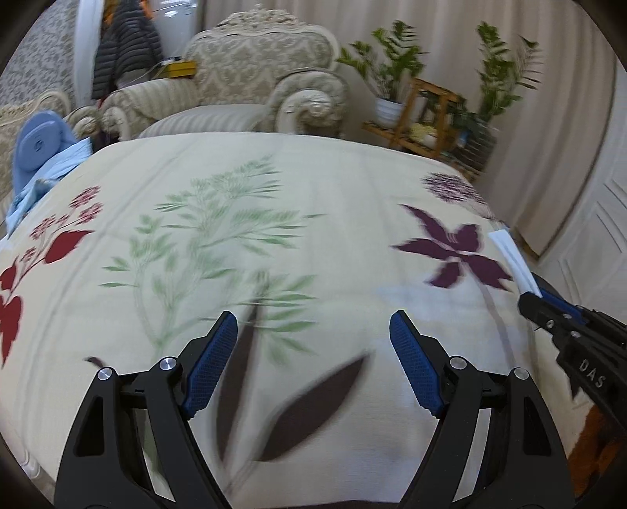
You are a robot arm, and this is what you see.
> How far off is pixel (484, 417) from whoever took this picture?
roughly 10.2 cm
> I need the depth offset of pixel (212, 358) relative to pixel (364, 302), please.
roughly -8.3 cm
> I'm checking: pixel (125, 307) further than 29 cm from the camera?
no
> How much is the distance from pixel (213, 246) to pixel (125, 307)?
roughly 8.9 cm
